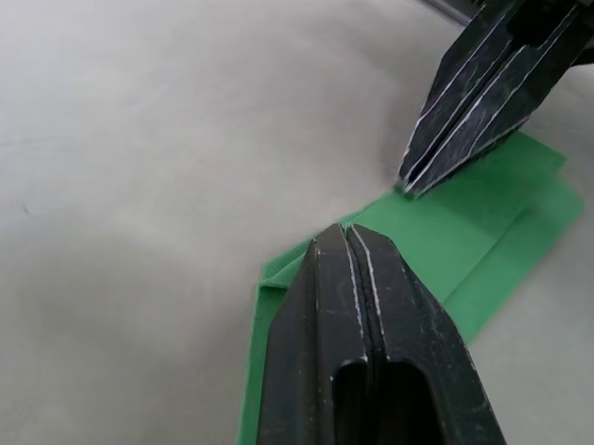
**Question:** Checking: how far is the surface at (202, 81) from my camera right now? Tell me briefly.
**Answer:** The depth of the surface at (202, 81) is 13.1 cm.

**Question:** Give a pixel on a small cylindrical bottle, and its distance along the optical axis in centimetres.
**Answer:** This image doesn't seem to have a small cylindrical bottle in it.

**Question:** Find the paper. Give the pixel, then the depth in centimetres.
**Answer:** (472, 225), 11.8 cm

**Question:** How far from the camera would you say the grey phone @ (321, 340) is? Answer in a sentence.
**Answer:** This image doesn't seem to have a grey phone in it.

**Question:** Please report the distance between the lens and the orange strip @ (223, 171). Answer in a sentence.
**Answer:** I don't see the orange strip anywhere in the frame.

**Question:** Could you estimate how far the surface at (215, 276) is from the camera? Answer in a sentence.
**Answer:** By my estimate, the surface at (215, 276) is 9.7 cm from the camera.

